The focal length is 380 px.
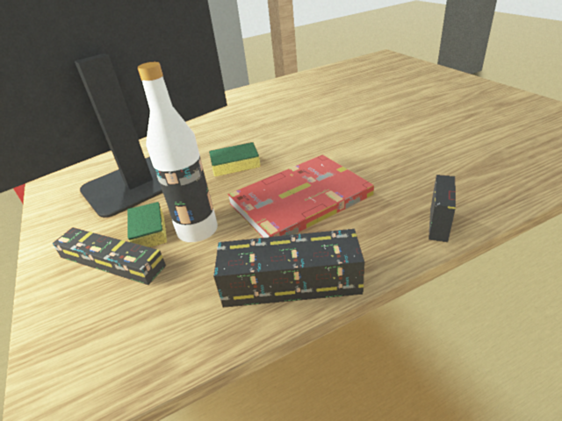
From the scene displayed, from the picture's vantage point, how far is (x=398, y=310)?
4.551ft

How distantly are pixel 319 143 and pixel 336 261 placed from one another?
48.3 cm

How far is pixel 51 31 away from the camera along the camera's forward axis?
0.65m

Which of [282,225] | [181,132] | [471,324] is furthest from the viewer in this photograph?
[471,324]

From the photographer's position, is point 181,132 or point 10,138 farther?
point 10,138

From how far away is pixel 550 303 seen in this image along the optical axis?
1.35 m

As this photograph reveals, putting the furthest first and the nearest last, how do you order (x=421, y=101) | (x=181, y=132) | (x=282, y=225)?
(x=421, y=101) → (x=282, y=225) → (x=181, y=132)

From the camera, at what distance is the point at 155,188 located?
83.2 cm

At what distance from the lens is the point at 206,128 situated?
3.540 feet

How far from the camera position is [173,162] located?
592 mm

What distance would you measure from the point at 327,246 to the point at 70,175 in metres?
0.71

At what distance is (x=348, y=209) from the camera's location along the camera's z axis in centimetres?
72.4

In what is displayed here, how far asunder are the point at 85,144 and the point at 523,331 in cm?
140.2

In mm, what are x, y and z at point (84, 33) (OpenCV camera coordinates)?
(-350, -315, 684)

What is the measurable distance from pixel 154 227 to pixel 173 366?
0.868 feet

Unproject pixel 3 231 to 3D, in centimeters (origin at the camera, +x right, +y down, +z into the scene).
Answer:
(-146.0, 11.3, 201.5)

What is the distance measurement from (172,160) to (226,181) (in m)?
0.26

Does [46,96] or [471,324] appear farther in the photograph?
[471,324]

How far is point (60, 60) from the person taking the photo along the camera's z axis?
2.221 ft

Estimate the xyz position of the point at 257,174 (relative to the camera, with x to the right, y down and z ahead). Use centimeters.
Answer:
(-5.2, -8.1, 85.7)

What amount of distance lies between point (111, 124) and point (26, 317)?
1.232 ft

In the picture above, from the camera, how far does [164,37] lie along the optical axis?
77.4cm
